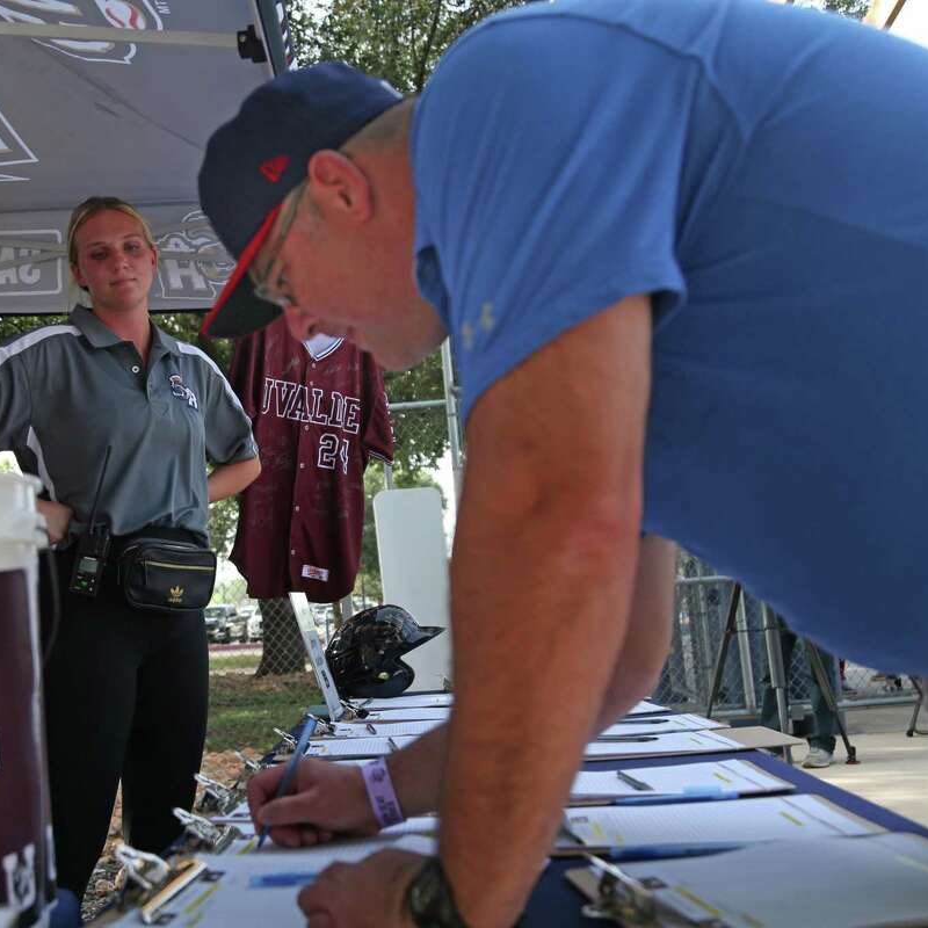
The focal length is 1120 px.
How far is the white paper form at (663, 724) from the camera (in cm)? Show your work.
Opposite edges: (600, 734), (723, 725)
Actual size ≈ 26.0 cm
Apparent size = sqrt((723 - 600)^2 + (734 - 725)^2) = 123 px
Distance from the camera = focal length * actual size / apparent size = 1120 * 26.0 / 123 = 236.7 cm
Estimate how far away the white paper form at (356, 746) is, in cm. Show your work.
Opposite edges: (309, 748), (410, 742)
Actual size ≈ 19.7 cm
Apparent size = sqrt((410 - 309)^2 + (748 - 742)^2) = 101 px
Distance from the camera = focal length * actual size / apparent size = 1120 * 19.7 / 101 = 218.5 cm
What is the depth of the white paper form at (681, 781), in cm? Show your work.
Opposite edges: (570, 799), (788, 782)
Actual size ≈ 31.5 cm
Apparent size = sqrt((788 - 570)^2 + (799 - 782)^2) = 219 px
Distance from the camera = focal length * actual size / apparent size = 1120 * 31.5 / 219 = 161.1 cm
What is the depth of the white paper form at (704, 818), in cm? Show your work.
Opposite edges: (570, 834), (859, 816)
Actual size ≈ 34.4 cm
Apparent size = sqrt((859 - 570)^2 + (834 - 816)^2) = 290 px
Distance from the camera = focal length * actual size / apparent size = 1120 * 34.4 / 290 = 132.9 cm
